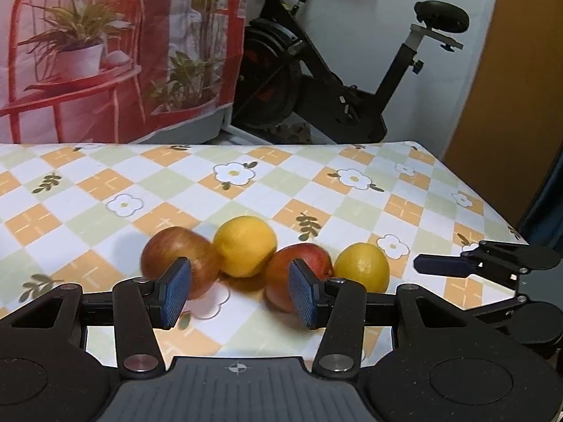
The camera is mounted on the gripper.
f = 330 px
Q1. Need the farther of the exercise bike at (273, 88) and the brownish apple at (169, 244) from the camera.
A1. the exercise bike

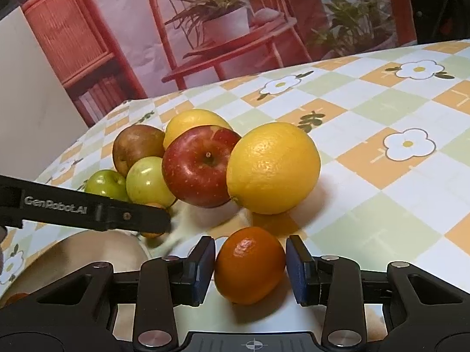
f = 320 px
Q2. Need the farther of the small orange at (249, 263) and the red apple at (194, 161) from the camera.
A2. the red apple

